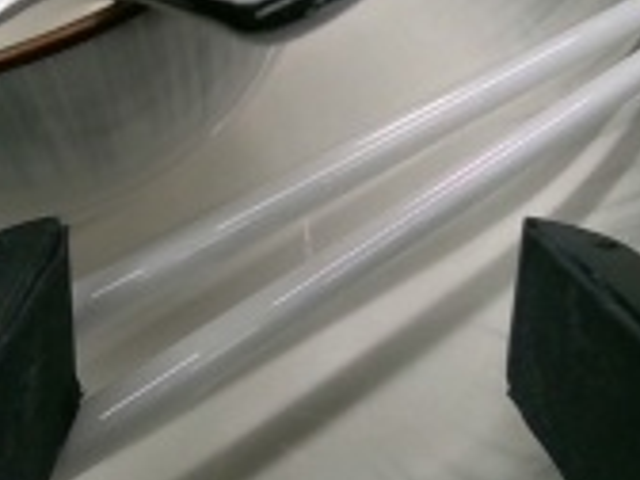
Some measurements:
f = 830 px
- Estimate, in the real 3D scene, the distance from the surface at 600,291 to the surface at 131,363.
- 7.9 cm.
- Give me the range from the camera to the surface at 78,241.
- 14.7 cm.
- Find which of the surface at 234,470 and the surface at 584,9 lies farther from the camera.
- The surface at 584,9.
